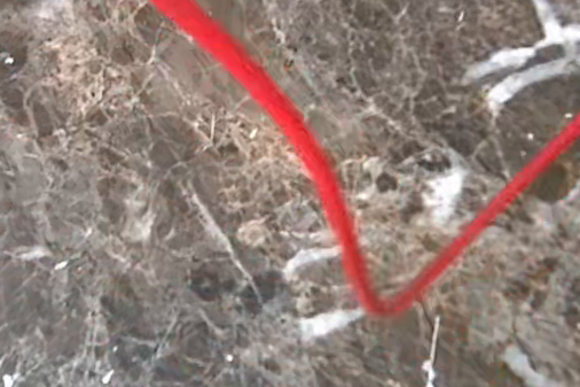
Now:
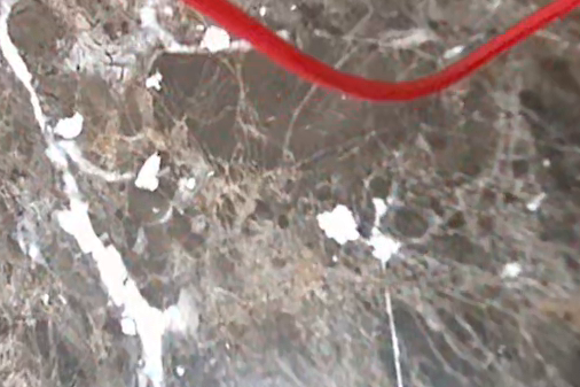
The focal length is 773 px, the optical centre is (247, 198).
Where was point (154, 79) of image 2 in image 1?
out of view
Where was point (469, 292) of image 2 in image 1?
out of view
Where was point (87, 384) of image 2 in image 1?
out of view
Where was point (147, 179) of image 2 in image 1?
out of view
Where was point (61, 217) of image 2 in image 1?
out of view
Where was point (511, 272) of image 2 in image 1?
out of view
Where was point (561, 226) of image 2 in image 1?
out of view
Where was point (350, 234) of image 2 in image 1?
out of view
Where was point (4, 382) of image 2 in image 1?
out of view
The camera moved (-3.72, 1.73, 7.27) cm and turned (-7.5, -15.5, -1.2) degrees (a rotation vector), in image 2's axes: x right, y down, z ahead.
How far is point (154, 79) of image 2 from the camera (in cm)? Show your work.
Match in image 1: out of view, so can't triangulate
Depth ≈ 22.2 cm
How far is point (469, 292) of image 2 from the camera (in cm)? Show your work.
Match in image 1: out of view, so can't triangulate
Depth ≈ 15.9 cm
